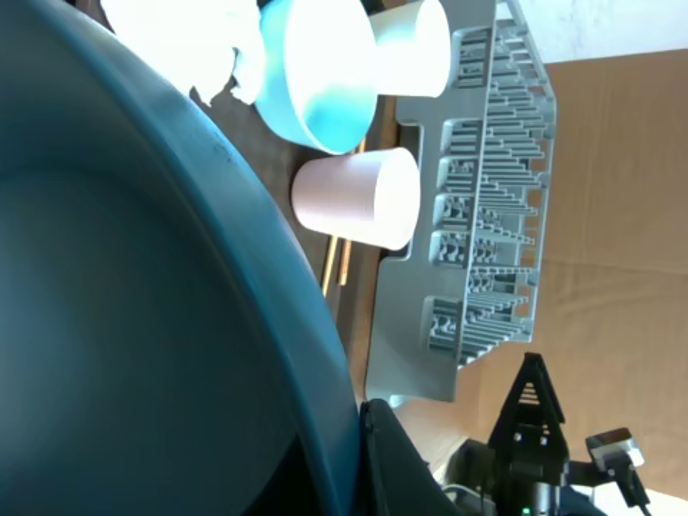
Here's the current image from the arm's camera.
Input: What's the spatial distance between the point at <681, 377> and the point at <164, 462>? (Unit: millimetres)
Output: 986
Input: From this vantage point, how far off is the point at <681, 377>? (Unit: millimetres)
Output: 835
Input: Give the depth of the point at <27, 141> relative to the camera. (Unit: millimetres)
Output: 106
Input: What's the depth of the point at <182, 334> in this frame? (Unit: millimetres)
Output: 112
Input: Give me the direct distance from the point at <27, 141> to the point at <367, 306>. (Unit: millimetres)
Output: 428
Input: How far apart, point to point, are the point at <182, 334> and the point at <489, 409>? (Unit: millimetres)
Output: 1014
Input: Of the two, the point at <164, 462> and the point at <394, 225>, which one is farther back?
Output: point at <394, 225>
Input: does the point at <489, 409> exceed 2000 millimetres in distance from the camera
Output: No.
